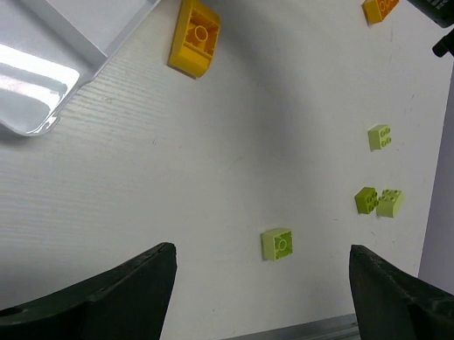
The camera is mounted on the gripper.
If a flashlight at the green brick at <276, 239> were aimed straight at the orange lego at <197, 30>, which way across the photo would its beam point, right or left? Answer: Left
If you slide a sheet of paper up over the printed photo from its bottom edge, which of the orange lego at <197, 30> or the green brick at <276, 239> gets hidden first? Answer: The green brick
When pixel columns are numbered from the right, which object has the smaller column index, the green brick at <276, 239> or the orange lego at <197, 30>? Answer: The green brick
If you slide a card upward over the picture from the bottom, which of the orange lego at <197, 30> or the green brick at <276, 239> disappears sooner? Answer: The green brick
